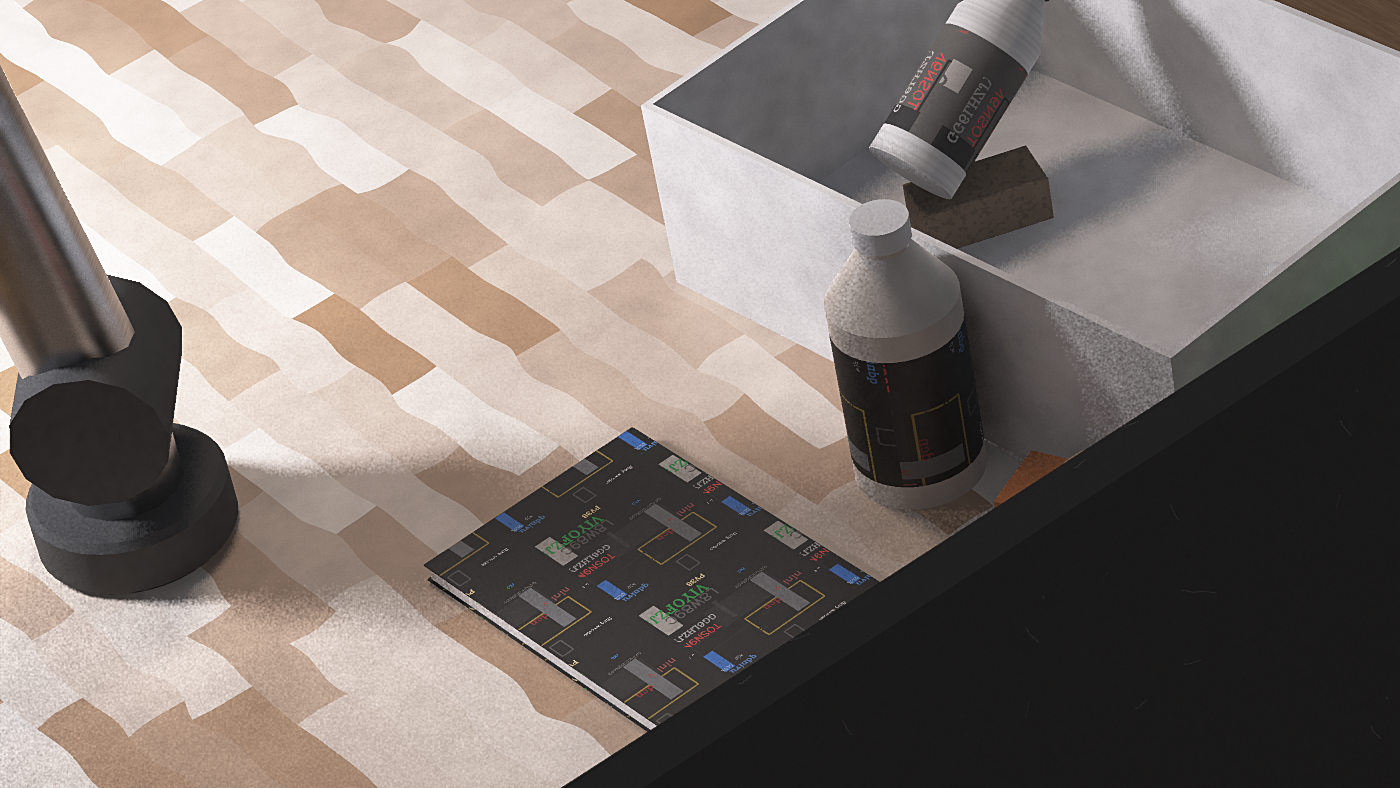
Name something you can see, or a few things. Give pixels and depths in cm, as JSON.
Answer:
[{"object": "box", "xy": [984, 201], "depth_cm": 264.4}]

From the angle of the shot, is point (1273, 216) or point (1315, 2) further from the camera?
point (1315, 2)

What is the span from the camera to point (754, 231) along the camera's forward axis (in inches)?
101.95

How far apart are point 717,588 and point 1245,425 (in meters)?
0.810

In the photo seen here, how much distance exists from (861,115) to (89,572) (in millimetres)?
518

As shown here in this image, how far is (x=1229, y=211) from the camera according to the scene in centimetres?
264.5

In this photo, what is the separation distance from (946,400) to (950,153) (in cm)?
20.2

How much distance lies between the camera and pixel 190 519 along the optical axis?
2.530m

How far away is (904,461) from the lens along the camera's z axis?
97.47 inches

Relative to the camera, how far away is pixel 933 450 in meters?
2.472

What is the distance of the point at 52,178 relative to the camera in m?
2.438

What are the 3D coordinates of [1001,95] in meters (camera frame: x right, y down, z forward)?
(0.162, -0.161, 2.620)

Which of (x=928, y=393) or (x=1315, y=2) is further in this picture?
(x=1315, y=2)

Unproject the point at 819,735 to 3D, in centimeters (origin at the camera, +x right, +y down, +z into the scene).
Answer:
(3.9, 11.2, 159.9)

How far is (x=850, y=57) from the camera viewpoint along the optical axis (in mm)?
2705

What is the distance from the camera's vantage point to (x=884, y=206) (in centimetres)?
242.9

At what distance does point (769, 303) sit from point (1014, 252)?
5.49 inches
